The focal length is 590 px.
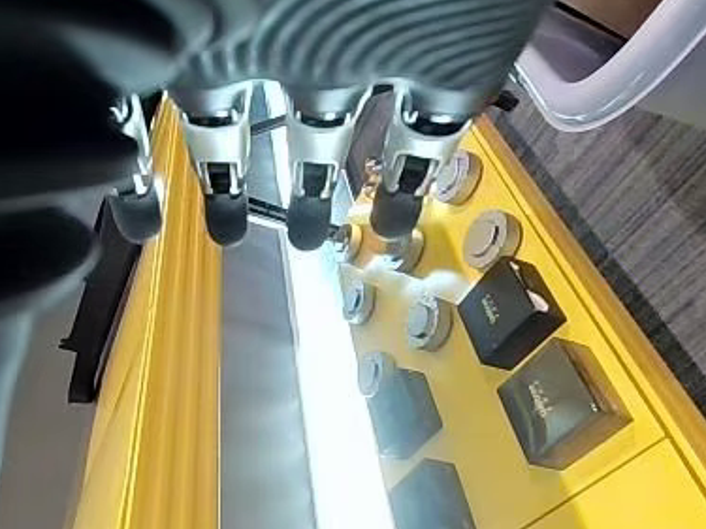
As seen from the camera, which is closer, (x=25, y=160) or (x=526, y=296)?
(x=25, y=160)

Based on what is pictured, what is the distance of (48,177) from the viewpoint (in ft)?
0.187

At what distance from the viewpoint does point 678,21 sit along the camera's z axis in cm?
39.8

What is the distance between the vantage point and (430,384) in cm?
86.7

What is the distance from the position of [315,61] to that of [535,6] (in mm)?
33

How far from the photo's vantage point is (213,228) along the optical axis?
175 millimetres

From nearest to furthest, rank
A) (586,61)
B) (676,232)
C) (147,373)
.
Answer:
(147,373) < (586,61) < (676,232)

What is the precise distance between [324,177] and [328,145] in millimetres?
16

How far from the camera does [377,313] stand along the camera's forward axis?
1.028 metres

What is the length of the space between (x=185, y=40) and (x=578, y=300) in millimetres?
689

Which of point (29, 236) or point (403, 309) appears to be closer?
point (29, 236)

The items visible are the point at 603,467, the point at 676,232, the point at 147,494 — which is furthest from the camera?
the point at 676,232

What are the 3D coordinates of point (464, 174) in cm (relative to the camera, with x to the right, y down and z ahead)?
(15.5, -13.0, 93.8)

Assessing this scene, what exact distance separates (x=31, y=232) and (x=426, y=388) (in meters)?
0.843

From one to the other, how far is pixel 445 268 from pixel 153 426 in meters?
0.669

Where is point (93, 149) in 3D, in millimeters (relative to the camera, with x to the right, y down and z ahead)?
(-28, -13, 61)

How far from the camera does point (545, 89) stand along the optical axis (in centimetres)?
45.1

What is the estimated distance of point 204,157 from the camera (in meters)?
0.150

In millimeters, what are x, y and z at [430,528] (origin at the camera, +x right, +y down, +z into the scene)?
(97, 337, 764)

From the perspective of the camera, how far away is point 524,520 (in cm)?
67.8

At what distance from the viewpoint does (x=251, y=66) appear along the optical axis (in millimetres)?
102

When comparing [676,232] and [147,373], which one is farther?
[676,232]

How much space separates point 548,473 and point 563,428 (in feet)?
0.250
